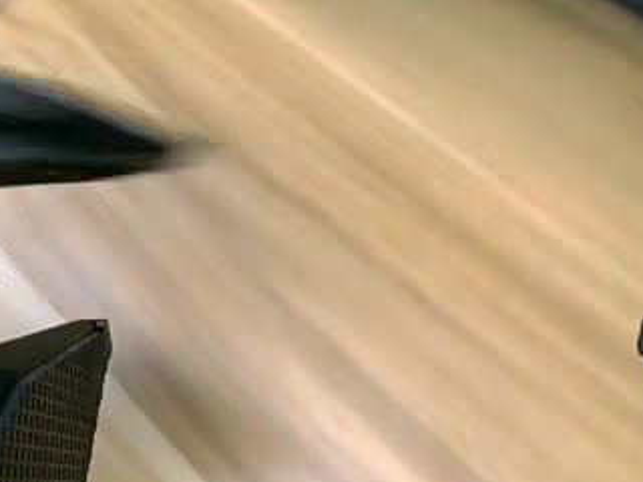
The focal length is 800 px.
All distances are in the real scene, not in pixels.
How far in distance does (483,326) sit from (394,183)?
0.197 feet

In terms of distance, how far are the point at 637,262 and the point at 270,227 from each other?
12.0 centimetres

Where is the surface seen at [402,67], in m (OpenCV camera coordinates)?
(0.031, -0.066, 0.304)

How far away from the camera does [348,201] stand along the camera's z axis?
0.893 ft

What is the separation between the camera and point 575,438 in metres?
0.226

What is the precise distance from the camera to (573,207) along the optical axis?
0.270 metres

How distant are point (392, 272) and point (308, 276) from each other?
2.7 cm

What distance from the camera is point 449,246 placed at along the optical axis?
0.262m

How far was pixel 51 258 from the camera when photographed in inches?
10.26

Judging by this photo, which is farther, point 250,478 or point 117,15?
point 117,15

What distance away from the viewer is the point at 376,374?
23.9 centimetres

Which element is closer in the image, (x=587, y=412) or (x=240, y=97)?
(x=587, y=412)

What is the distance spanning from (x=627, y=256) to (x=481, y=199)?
0.165 feet

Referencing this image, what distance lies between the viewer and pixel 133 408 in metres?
0.232

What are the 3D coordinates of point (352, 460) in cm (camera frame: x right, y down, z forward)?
(0.9, 6.3, 22.5)

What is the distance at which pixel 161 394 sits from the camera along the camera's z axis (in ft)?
0.769

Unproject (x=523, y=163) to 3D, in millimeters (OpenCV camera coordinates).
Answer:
(70, -27, 280)

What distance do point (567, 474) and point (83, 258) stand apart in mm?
164

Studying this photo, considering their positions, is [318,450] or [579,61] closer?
[318,450]

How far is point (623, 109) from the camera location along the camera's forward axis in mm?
292

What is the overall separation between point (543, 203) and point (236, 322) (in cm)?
11.1
